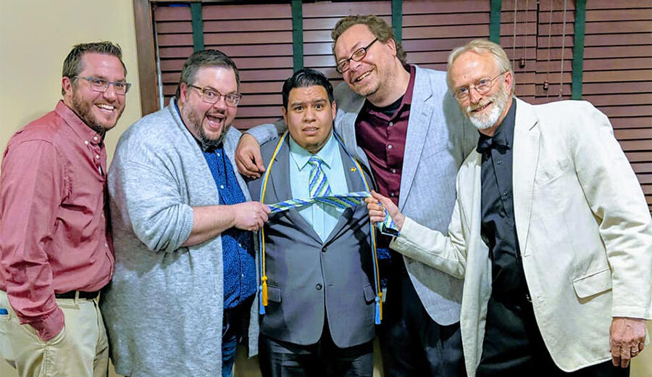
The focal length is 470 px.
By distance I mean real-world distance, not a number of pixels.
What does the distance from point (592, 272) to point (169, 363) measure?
4.87ft

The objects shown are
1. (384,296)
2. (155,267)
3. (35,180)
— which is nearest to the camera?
(35,180)

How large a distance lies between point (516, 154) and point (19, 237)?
1.60 metres

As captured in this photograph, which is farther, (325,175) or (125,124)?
(125,124)

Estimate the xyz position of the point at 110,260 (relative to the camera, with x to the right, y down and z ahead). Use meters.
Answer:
(-0.78, 0.26, 1.70)

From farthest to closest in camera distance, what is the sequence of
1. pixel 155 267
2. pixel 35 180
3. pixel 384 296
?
pixel 384 296 → pixel 155 267 → pixel 35 180

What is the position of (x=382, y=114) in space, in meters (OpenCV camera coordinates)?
(0.24, -0.32, 2.00)

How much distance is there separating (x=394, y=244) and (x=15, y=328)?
52.2 inches

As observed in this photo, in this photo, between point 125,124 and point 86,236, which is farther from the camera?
point 125,124

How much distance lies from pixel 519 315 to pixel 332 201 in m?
0.79

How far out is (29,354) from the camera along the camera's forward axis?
5.02 ft

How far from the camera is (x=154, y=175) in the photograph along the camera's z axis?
5.27 ft

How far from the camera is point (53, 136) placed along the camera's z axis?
1.49m

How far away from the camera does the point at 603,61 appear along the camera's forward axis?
227cm

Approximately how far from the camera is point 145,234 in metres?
1.58

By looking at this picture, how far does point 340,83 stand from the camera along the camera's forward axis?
7.41 feet

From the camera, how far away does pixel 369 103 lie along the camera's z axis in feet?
6.72

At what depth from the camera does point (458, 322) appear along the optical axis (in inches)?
73.7

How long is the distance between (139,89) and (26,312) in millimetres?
1170

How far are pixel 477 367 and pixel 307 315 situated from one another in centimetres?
68

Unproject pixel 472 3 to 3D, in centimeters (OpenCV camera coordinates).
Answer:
(70, -87, 223)

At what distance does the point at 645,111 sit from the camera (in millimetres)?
2291
